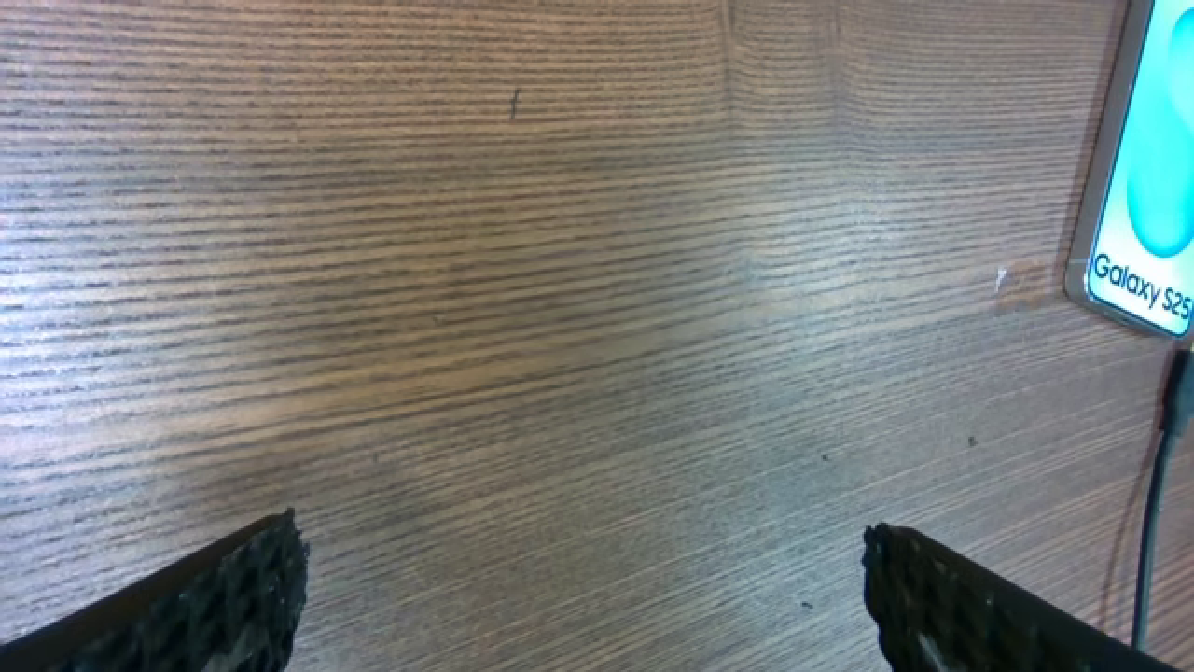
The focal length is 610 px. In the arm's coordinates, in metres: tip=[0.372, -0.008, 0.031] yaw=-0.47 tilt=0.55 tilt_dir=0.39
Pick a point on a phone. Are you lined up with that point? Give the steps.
Phone: at (1129, 269)
Going straight down, the gripper lands at: (516, 474)
Error right in the image ≈ 0.228 m
Error up in the image ≈ 0.055 m
Image right, in the arm's axes = (cos(yaw), sin(yaw)) = (cos(-0.47), sin(-0.47)) = (0.892, -0.453)
Image up, in the arm's axes = (-sin(yaw), cos(yaw)) = (0.453, 0.892)
Move = error right × image right + error up × image up = 0.228 × (0.892, -0.453) + 0.055 × (0.453, 0.892) = (0.228, -0.054) m
Target = tip + move = (0.372, -0.008) + (0.228, -0.054) = (0.600, -0.062) m
Length of the move = √(0.228² + (-0.054)²) = 0.234 m
Lined up (within 0.02 m)? 0.234 ≥ 0.02, so no
